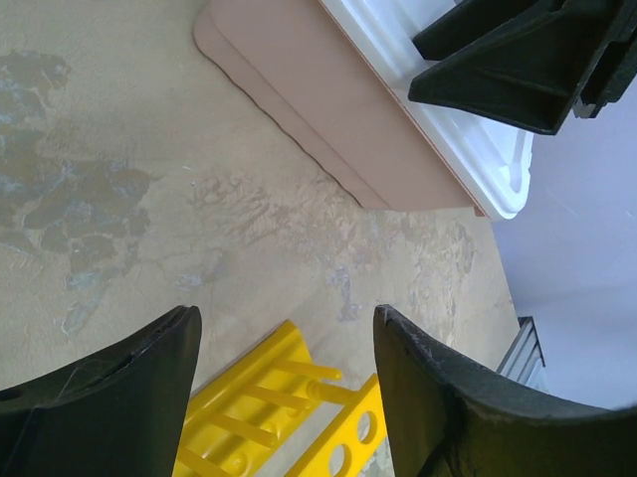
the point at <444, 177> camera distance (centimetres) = 33.2
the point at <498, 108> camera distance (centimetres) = 23.3
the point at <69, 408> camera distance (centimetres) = 6.5
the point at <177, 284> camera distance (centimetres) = 30.3
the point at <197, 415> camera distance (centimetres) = 29.1
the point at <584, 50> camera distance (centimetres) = 20.0
